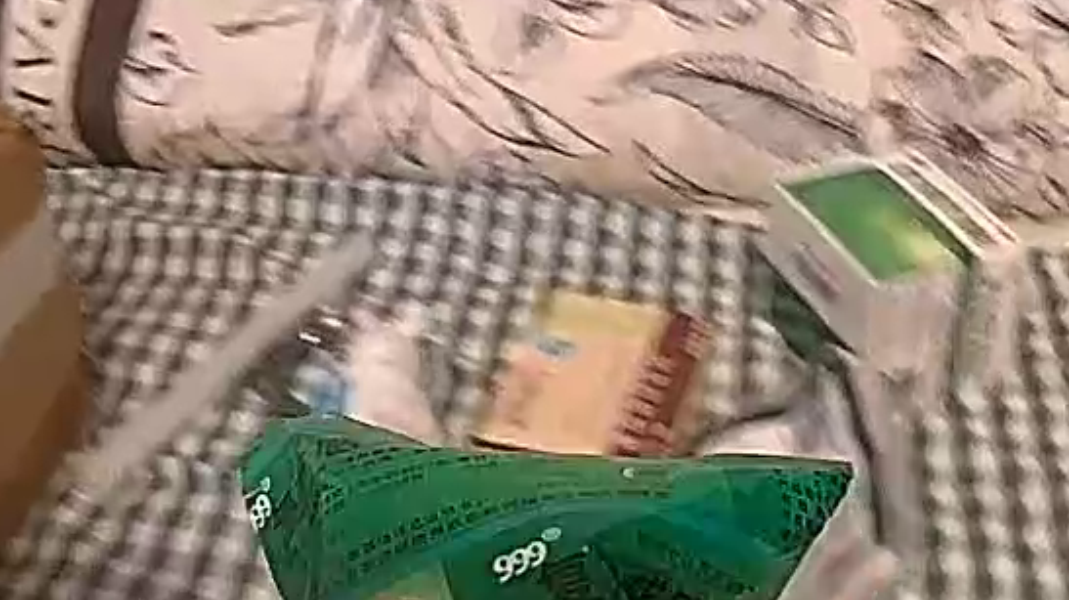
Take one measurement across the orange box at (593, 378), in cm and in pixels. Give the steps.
Real size ≈ 7.9 cm
Edge pixels: (503, 362), (697, 398)
Apparent size = √((697 − 503)² + (398 − 362)²) = 197 px
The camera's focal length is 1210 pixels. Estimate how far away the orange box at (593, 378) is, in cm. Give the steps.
Depth = focal length × real size ÷ apparent size = 1210 × 7.9 ÷ 197 = 48.5 cm
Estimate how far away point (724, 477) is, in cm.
11.1
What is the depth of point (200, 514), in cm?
46.0
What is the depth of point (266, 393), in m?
0.520
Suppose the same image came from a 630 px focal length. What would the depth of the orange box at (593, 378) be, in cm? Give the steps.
Depth = focal length × real size ÷ apparent size = 630 × 7.9 ÷ 197 = 25.3 cm
